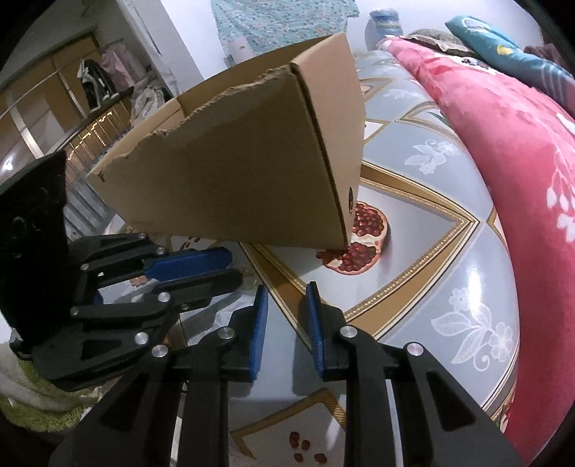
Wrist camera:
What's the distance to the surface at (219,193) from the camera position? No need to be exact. 13 cm
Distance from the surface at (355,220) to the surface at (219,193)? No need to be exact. 10 cm
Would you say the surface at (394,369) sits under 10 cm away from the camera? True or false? true
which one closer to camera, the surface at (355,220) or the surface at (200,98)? the surface at (355,220)
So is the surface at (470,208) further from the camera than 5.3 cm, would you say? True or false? true
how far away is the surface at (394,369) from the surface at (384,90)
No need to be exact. 35 cm
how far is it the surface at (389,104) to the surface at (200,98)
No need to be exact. 29 cm
